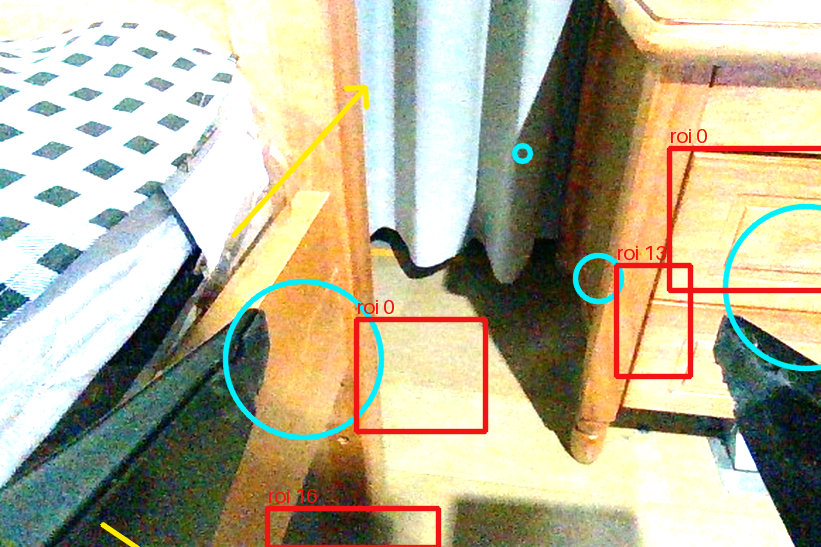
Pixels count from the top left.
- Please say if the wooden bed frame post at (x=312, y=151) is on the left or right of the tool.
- Left
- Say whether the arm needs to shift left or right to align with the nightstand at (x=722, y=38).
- Right
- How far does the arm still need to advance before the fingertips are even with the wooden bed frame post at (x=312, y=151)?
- 0.248 m
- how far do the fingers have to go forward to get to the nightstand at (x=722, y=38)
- 0.293 m
